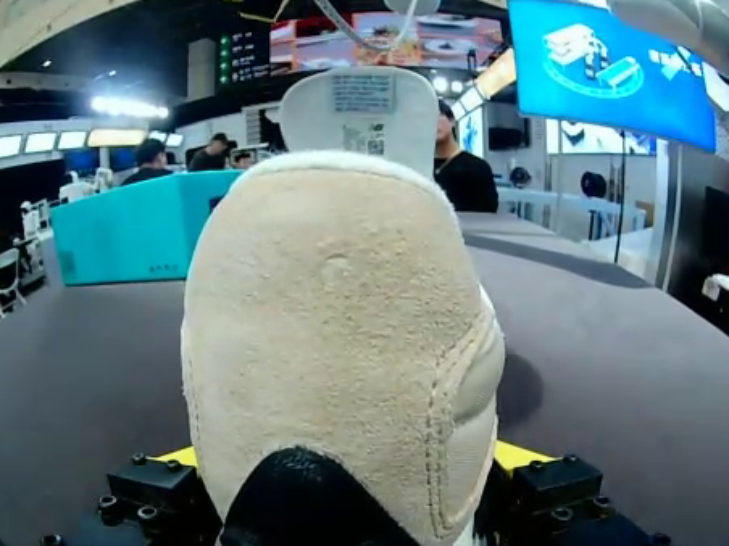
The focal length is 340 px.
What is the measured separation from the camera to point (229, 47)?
5193mm

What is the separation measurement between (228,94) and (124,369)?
7.05m

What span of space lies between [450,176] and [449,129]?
0.767 feet

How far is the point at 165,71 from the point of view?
5.26 metres

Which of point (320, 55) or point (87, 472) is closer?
point (87, 472)

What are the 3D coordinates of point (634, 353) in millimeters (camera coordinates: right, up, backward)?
(215, -56, -202)

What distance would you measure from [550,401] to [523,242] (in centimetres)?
47.5

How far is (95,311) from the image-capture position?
310mm

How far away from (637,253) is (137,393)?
2.12 m

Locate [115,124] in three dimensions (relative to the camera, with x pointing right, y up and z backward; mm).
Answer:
(-4854, 3126, -4969)

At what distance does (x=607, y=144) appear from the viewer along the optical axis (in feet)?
9.59

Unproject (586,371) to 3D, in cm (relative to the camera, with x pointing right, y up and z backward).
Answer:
(15.0, -6.2, -18.8)

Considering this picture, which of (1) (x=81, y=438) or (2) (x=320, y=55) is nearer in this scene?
(1) (x=81, y=438)

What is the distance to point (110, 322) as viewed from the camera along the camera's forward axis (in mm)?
279

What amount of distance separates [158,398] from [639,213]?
2828 millimetres

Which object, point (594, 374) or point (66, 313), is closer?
point (594, 374)

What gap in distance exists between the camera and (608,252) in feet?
5.34

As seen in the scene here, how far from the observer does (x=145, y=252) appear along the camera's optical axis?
0.40 metres

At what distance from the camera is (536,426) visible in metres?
0.15

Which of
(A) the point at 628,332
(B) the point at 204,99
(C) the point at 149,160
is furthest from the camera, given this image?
(B) the point at 204,99

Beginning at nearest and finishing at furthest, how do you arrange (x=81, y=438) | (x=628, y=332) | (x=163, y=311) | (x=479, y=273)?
(x=81, y=438)
(x=628, y=332)
(x=163, y=311)
(x=479, y=273)

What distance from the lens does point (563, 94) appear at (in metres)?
1.21

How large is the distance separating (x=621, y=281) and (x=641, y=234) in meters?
1.99
